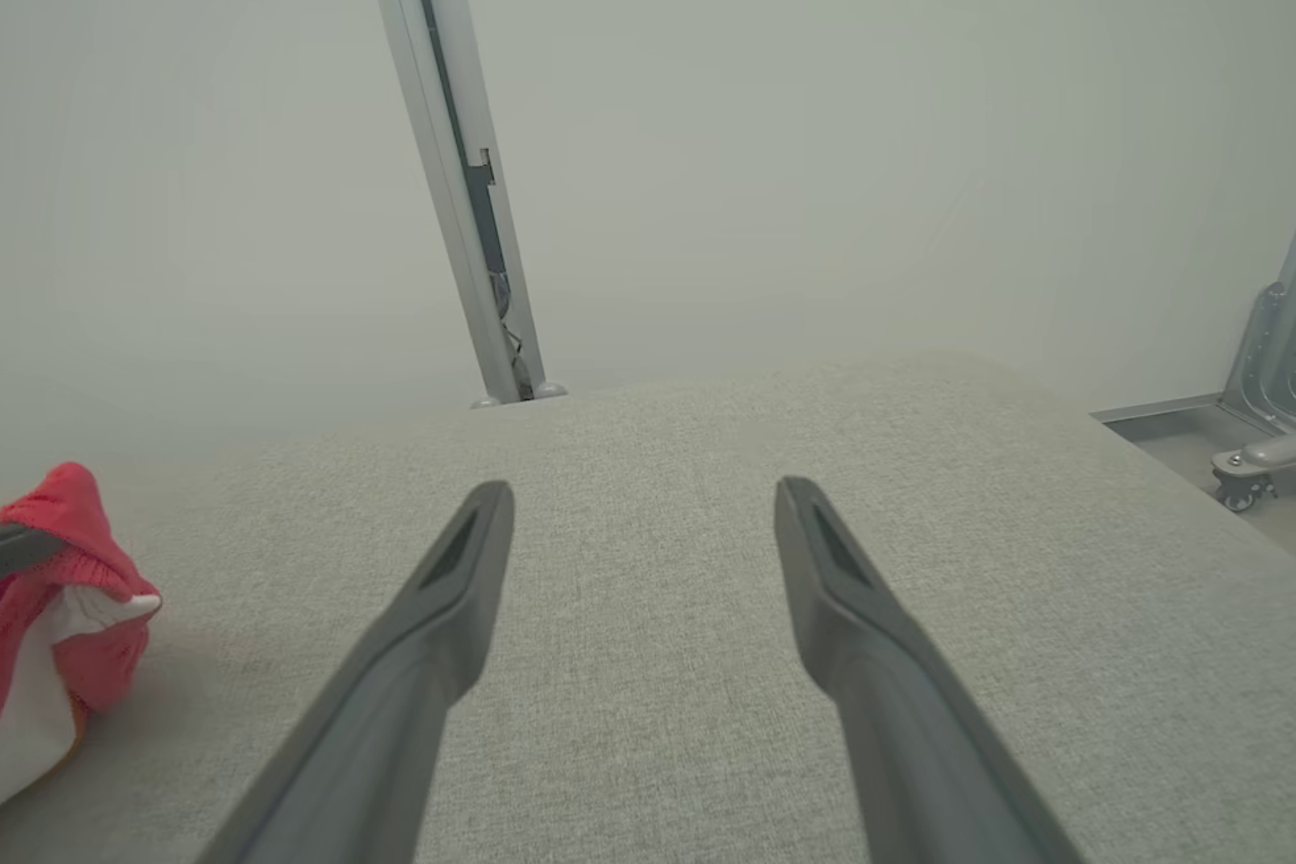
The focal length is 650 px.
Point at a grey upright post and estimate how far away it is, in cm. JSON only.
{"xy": [453, 179], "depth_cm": 65.6}
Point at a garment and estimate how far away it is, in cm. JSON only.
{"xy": [75, 510], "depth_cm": 18.8}
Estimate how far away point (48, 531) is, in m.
0.18
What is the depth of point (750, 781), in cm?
20.0
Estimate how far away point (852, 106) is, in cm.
66.0
